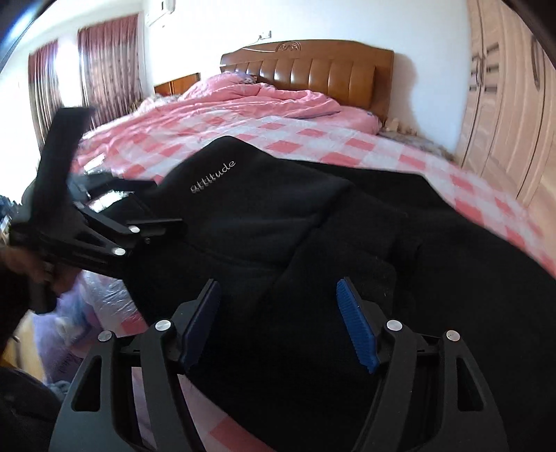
**camera to point (192, 204) longer than camera to point (410, 82)?**
No.

**camera to point (455, 156) longer than camera to point (180, 180)?**
Yes.

**camera to point (176, 198) longer than camera to point (336, 411)?**
Yes.

**Range to point (282, 252), in centimeters?**
14.1 centimetres.

